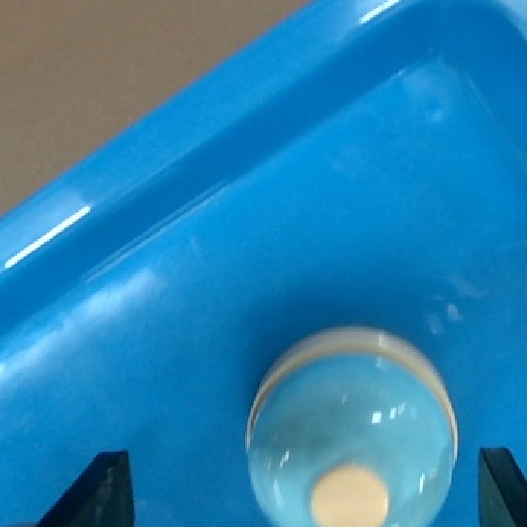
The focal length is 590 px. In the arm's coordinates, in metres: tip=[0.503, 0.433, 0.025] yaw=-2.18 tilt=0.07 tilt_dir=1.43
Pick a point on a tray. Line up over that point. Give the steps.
Tray: pixel (422, 163)
Going straight down, the gripper lands at: (304, 460)
Offset right in the image ≈ 0.034 m
Offset up in the image ≈ 0.081 m
Image right, in the arm's axes = (cos(yaw), sin(yaw)) = (cos(-2.18), sin(-2.18)) = (-0.572, -0.820)
Image up, in the arm's axes = (-sin(yaw), cos(yaw)) = (0.820, -0.572)
Move = offset right × image right + offset up × image up = 0.034 × (-0.572, -0.820) + 0.081 × (0.820, -0.572) = (0.047, -0.074) m
Goal = tip + move = (0.503, 0.433) + (0.047, -0.074) = (0.550, 0.359) m
Length of the move = √(0.047² + (-0.074)²) = 0.088 m
Lined up to begin with (within 0.02 m)? 0.088 ≥ 0.02, so no
